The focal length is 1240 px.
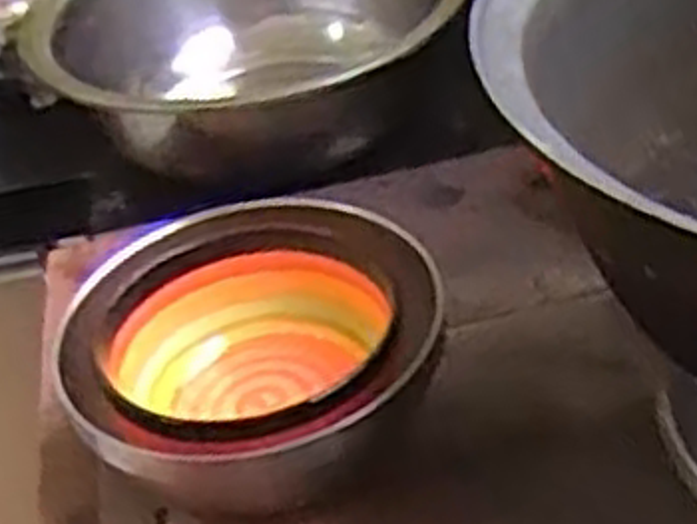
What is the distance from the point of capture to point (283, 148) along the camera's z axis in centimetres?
82.9

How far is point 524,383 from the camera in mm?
624

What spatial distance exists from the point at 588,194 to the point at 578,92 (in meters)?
0.134

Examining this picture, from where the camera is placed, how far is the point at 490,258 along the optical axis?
0.726 meters

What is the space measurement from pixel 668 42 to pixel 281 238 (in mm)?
215

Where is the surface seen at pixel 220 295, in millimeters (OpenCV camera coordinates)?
(-65, 17, 639)

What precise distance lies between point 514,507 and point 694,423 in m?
0.091

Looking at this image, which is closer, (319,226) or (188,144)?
(319,226)

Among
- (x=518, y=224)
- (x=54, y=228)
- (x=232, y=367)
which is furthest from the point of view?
(x=54, y=228)

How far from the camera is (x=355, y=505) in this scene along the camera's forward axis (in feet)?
1.876

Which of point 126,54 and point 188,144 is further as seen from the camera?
point 126,54

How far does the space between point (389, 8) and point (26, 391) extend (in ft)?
1.399

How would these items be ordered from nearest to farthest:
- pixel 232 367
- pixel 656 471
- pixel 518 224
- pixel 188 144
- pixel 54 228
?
pixel 656 471
pixel 232 367
pixel 518 224
pixel 188 144
pixel 54 228

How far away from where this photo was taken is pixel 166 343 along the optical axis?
2.093 feet

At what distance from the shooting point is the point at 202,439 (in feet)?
1.737

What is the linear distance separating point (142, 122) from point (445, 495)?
13.89 inches

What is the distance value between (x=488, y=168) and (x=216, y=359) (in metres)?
0.239

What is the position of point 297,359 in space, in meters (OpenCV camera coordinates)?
(-0.025, 0.049, 0.630)

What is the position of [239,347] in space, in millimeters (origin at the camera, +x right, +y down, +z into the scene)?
(-55, 44, 641)

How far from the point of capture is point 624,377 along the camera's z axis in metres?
0.616

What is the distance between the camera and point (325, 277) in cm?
63.9

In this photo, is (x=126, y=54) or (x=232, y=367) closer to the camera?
(x=232, y=367)

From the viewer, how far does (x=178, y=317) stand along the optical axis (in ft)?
2.089
